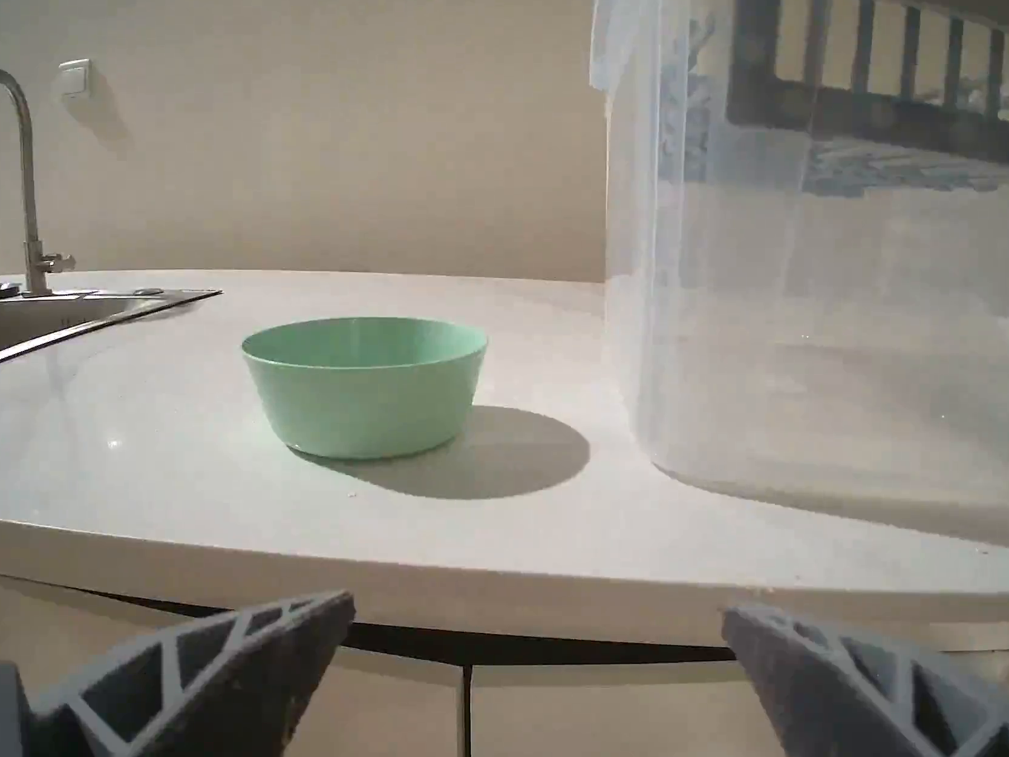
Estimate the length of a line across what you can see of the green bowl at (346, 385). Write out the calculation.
True span ≈ 9.7 cm
Edges: (256, 388), (475, 388)
Apparent span = 475 - 256 = 219 px
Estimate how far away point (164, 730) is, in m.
0.062
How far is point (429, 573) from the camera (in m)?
0.191
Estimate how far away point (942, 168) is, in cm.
18.7
